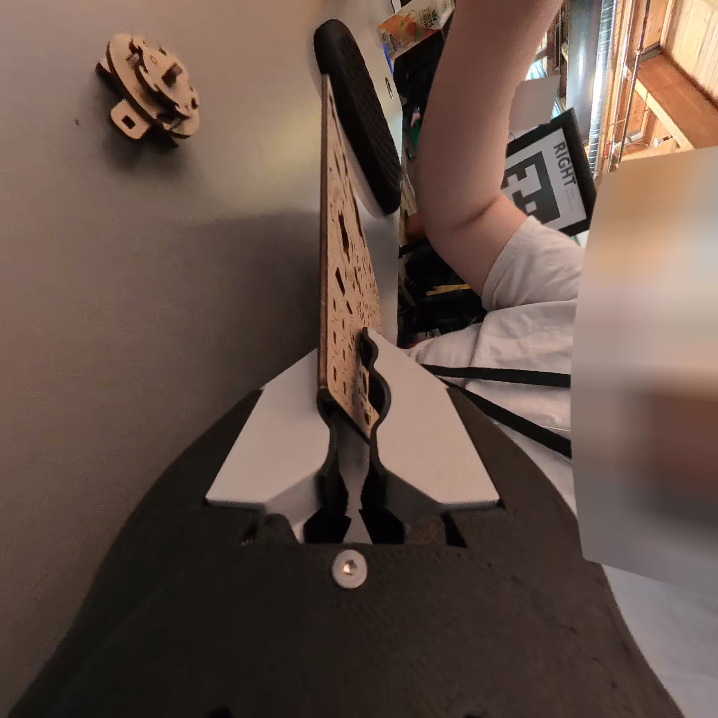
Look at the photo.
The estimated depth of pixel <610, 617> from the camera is 5 cm.
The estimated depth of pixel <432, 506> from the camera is 6 cm.
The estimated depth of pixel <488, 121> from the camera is 27 cm.
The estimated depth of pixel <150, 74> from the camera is 10 cm.
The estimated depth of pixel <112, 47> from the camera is 10 cm.
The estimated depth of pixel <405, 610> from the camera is 5 cm.
